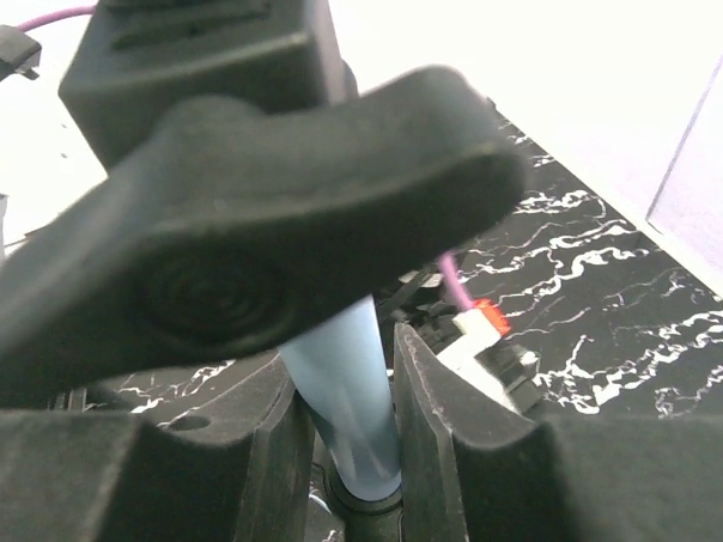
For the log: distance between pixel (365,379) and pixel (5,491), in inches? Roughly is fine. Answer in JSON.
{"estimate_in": 3}
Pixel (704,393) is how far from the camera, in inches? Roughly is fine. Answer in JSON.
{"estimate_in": 17}
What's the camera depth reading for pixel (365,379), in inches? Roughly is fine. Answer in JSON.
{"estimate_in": 4}
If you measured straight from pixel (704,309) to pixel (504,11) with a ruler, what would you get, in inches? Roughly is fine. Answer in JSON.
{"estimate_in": 21}
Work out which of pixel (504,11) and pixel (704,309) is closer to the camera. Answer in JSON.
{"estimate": "pixel (704,309)"}
